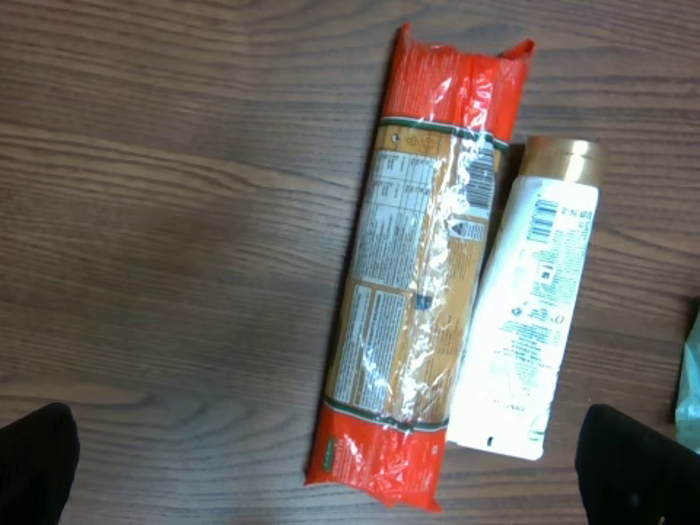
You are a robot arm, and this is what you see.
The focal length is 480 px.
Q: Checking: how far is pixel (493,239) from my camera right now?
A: 32.7 centimeters.
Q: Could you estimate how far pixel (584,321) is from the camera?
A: 34.7 centimeters.
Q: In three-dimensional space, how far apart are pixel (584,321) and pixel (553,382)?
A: 5.8 centimeters.
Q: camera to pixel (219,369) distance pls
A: 31.8 centimeters.
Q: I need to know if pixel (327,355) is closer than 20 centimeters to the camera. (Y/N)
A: N.
